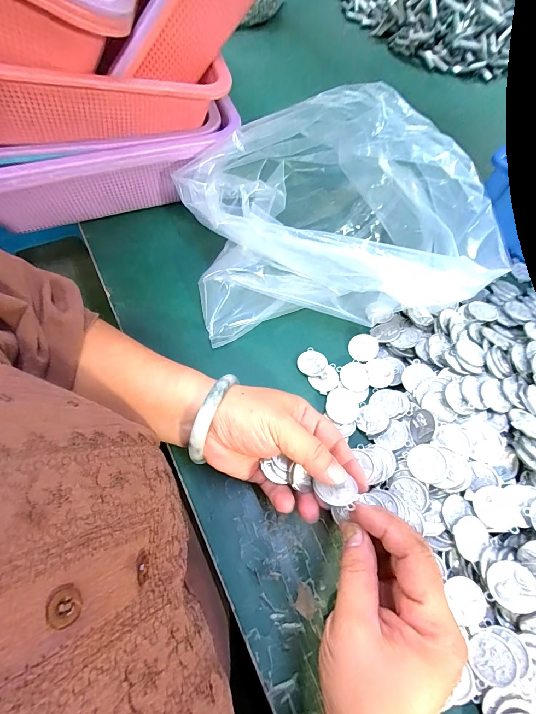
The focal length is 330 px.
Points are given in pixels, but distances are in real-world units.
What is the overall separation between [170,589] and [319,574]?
4.97 inches

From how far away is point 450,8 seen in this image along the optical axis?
646 mm

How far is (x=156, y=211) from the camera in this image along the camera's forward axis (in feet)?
1.360

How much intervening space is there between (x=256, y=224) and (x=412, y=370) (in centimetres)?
20.0

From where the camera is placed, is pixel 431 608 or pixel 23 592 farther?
pixel 431 608

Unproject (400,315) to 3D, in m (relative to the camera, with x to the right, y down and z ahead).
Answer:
(0.146, -0.045, 0.369)

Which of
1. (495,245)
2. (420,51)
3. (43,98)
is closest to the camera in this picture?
(43,98)

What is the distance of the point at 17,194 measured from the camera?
314 mm

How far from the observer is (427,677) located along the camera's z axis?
15.4cm

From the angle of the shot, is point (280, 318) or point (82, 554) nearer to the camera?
point (82, 554)

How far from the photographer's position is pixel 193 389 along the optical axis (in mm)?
236

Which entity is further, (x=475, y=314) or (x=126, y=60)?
(x=475, y=314)

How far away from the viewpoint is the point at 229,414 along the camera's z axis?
221mm

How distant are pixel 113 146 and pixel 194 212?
0.315 feet

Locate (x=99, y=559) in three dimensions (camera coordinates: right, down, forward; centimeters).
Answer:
(-7.6, 9.1, 15.1)

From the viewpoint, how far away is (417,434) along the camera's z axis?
291mm

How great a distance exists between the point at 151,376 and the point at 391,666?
0.212 metres

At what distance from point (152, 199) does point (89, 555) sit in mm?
375

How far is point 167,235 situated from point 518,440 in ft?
1.331

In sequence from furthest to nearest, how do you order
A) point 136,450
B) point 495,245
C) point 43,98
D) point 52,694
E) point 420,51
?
point 420,51 > point 495,245 > point 43,98 > point 136,450 > point 52,694

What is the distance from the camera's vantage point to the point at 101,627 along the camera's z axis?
0.454ft

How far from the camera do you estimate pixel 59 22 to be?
227mm

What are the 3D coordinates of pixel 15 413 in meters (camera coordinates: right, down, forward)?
(-0.118, 0.026, 0.156)
